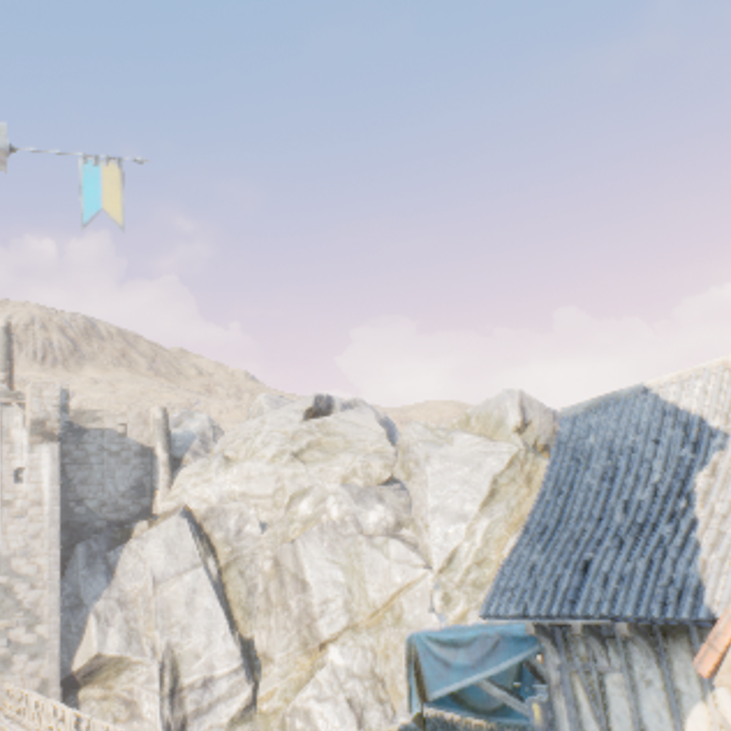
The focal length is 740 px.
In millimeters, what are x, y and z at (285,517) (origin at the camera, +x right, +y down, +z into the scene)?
(-4332, 7746, 37535)

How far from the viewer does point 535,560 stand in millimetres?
10436

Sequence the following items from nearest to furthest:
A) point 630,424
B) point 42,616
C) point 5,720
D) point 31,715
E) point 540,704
point 540,704 → point 630,424 → point 31,715 → point 5,720 → point 42,616

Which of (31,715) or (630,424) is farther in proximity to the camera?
(31,715)

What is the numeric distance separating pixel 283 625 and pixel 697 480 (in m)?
27.8

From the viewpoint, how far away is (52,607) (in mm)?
32304

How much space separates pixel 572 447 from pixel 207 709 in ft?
87.4

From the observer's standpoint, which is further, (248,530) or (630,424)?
(248,530)

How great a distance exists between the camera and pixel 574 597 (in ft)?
30.8

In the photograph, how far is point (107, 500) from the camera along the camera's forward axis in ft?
125

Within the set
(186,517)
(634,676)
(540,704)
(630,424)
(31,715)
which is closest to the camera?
(634,676)

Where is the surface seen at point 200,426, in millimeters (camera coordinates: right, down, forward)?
(-10311, 3739, 43993)

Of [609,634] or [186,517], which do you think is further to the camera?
[186,517]

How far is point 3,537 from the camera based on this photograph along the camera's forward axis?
32.0 m

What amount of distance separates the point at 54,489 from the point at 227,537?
918cm

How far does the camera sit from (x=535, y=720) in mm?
10443

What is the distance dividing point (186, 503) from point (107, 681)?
976 cm

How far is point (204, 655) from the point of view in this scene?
110 feet

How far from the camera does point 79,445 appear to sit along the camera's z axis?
38126 mm

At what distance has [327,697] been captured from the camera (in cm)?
3026

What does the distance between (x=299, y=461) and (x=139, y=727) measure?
15109mm

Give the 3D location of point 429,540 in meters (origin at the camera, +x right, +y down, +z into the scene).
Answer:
(2.48, 7.56, 32.61)

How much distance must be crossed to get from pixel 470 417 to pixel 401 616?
459 inches
